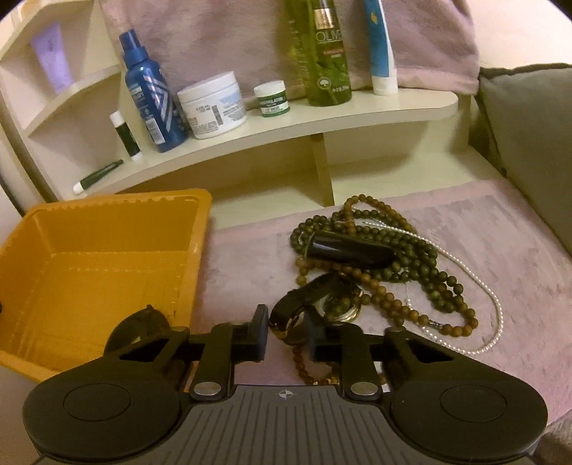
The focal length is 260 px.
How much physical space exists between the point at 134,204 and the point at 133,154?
0.081 m

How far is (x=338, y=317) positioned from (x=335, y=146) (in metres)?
0.241

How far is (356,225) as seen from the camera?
25.0 cm

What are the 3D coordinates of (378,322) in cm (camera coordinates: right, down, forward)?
(7.0, 5.5, 18.5)

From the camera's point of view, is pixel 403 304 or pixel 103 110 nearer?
pixel 403 304

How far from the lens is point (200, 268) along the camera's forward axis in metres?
0.269

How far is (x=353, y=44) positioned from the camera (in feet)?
0.735

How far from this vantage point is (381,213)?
0.246m

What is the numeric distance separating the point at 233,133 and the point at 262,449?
0.258 m

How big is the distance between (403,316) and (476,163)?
268mm

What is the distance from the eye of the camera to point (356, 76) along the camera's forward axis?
251 millimetres

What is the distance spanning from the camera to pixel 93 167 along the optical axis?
330mm

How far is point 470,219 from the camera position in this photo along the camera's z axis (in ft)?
0.730

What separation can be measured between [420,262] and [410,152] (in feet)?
0.693

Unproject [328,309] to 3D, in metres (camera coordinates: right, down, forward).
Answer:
(0.031, 0.043, 0.183)

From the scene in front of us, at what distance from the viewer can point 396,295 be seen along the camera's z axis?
0.637ft

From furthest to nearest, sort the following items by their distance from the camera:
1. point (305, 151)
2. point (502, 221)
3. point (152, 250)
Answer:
point (305, 151)
point (152, 250)
point (502, 221)

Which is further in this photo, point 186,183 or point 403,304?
point 186,183

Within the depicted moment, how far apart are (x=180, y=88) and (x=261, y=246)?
20.5 cm

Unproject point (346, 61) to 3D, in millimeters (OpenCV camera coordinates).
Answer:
(63, -185, 217)

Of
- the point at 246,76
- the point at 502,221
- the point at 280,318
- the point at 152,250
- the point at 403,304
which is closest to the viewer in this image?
the point at 280,318

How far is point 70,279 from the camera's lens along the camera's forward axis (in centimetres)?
26.8
